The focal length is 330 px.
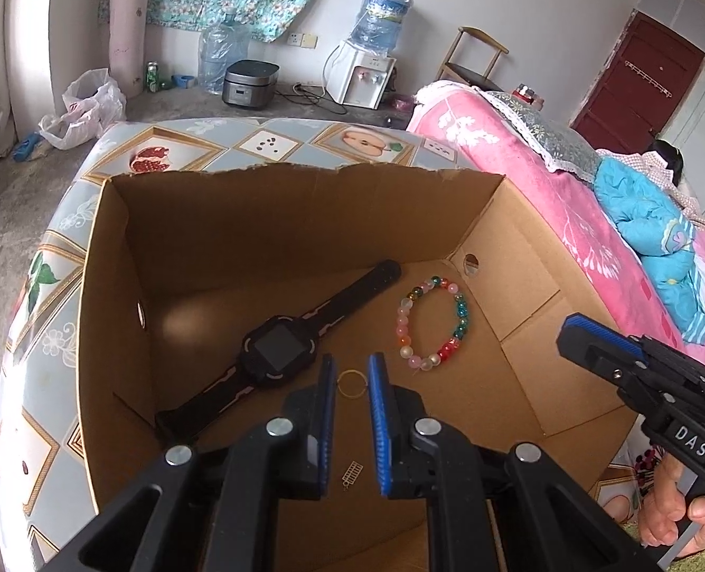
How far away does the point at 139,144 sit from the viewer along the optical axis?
1.027ft

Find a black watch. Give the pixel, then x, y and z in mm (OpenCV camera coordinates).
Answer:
[279, 344], at (-48, 39, 209)

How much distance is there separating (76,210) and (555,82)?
2970 mm

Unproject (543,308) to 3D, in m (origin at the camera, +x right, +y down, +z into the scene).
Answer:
(0.159, 0.019, 0.237)

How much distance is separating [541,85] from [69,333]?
2905 mm

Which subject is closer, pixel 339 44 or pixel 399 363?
pixel 399 363

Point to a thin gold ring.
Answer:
(351, 385)

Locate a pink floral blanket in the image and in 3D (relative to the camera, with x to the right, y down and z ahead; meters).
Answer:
(532,164), at (0.348, -0.234, 0.527)

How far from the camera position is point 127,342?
0.441ft

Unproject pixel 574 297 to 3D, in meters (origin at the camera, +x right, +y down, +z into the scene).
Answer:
(0.171, 0.008, 0.207)

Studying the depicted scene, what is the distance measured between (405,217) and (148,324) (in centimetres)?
20.8

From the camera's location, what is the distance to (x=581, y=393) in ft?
0.67

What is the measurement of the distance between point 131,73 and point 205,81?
418mm

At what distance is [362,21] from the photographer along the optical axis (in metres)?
1.29

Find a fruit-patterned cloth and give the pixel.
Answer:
(57, 270)

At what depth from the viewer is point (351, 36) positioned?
1400 millimetres

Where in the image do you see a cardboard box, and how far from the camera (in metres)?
(532, 259), 0.241 metres

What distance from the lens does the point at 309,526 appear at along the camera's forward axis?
0.15 metres

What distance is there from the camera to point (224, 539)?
4.3 cm

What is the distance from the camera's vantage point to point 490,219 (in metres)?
0.28

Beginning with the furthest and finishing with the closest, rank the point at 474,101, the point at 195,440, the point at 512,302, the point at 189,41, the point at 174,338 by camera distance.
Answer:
the point at 189,41
the point at 474,101
the point at 512,302
the point at 174,338
the point at 195,440

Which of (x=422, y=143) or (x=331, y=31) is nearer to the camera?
(x=422, y=143)

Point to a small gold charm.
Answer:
(351, 475)
